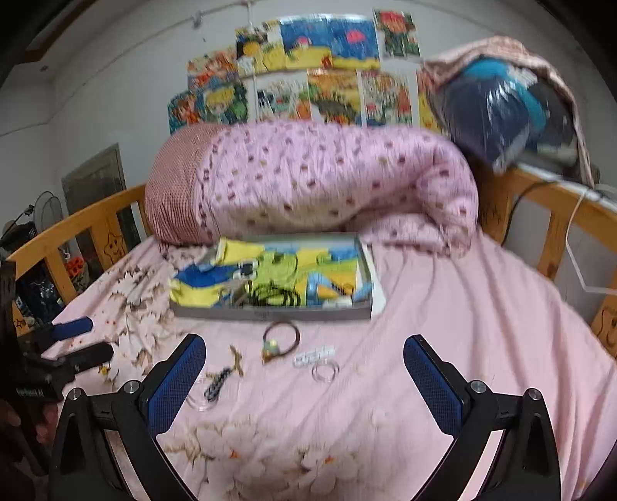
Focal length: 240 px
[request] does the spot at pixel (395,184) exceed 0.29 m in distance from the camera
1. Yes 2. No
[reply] 1
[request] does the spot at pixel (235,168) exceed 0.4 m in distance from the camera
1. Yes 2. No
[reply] 1
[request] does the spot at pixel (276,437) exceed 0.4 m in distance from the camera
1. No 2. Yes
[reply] 1
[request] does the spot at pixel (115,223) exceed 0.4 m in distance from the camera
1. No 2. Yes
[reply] 2
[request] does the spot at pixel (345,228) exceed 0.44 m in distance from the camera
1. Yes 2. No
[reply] 1
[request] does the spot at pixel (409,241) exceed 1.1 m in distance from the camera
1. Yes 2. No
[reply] 2
